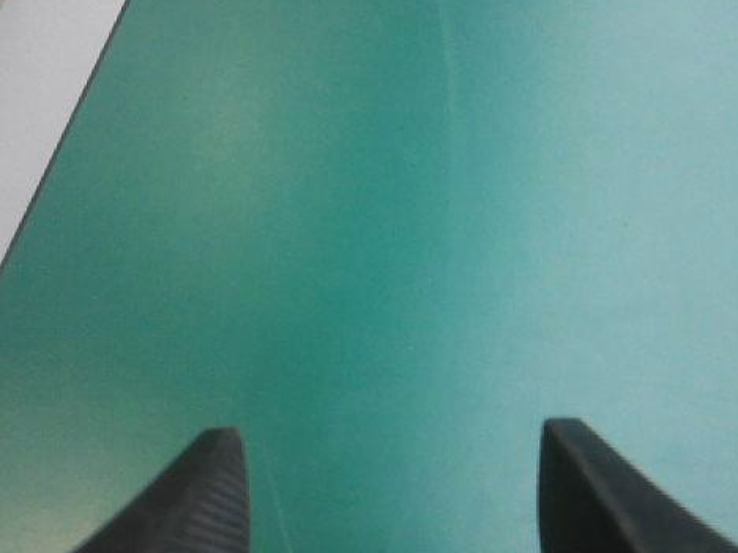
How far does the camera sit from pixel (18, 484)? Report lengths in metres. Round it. Roughly 0.33 m.
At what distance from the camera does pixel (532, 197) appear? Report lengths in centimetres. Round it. Maybe 37 cm.
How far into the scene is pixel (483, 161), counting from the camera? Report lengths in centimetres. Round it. 38 cm from the camera.
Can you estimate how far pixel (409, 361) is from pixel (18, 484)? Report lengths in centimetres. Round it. It comes to 17 cm.
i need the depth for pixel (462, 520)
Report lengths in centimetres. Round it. Roughly 32 cm from the viewpoint.
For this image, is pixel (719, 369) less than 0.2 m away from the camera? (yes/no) no
